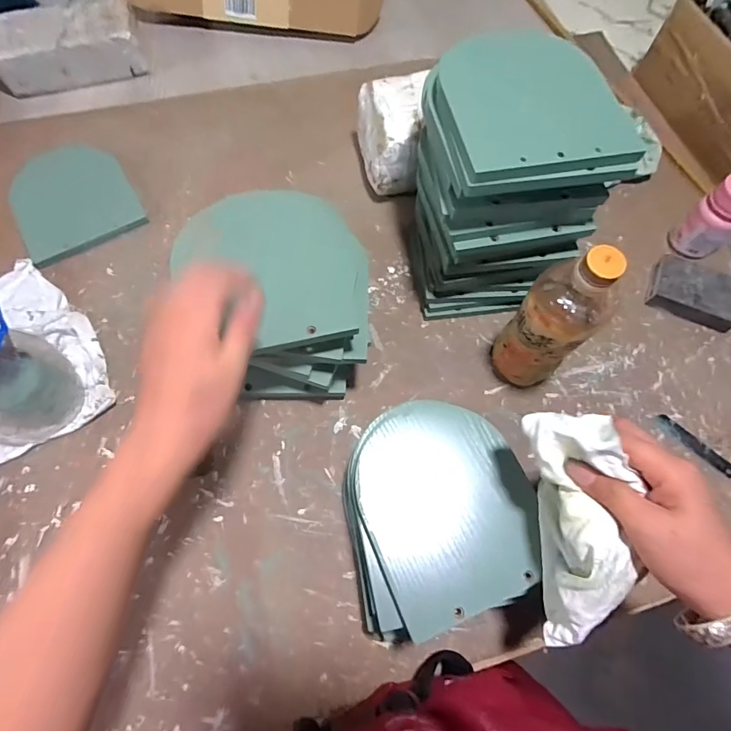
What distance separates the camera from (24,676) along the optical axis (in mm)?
212

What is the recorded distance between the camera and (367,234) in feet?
1.939

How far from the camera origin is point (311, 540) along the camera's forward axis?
0.432 metres

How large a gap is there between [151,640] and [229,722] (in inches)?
3.95

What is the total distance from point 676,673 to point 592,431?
111.5cm

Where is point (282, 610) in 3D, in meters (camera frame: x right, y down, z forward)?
(-0.079, 0.233, 0.408)

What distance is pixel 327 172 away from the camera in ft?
2.068

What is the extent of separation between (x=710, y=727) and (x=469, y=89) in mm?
1324

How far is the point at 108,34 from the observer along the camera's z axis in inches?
25.60

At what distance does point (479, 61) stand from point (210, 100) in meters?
0.467

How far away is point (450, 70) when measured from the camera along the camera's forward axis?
389 mm

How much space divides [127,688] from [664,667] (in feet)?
3.858

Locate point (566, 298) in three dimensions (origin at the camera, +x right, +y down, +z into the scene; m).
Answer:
(0.170, -0.057, 0.364)

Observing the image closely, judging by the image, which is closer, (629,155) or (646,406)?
(629,155)

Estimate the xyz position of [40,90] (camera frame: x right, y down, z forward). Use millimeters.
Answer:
(-504, -426, 667)

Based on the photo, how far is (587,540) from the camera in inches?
11.02

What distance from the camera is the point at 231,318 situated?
0.285 meters

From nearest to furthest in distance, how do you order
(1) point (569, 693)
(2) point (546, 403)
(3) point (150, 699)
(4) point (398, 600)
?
(4) point (398, 600)
(3) point (150, 699)
(2) point (546, 403)
(1) point (569, 693)

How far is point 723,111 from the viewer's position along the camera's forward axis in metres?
0.631

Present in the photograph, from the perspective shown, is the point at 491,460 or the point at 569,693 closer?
the point at 491,460

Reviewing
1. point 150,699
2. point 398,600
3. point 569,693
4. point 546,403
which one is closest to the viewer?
point 398,600

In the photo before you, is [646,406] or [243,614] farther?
[646,406]

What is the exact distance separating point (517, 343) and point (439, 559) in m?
0.222
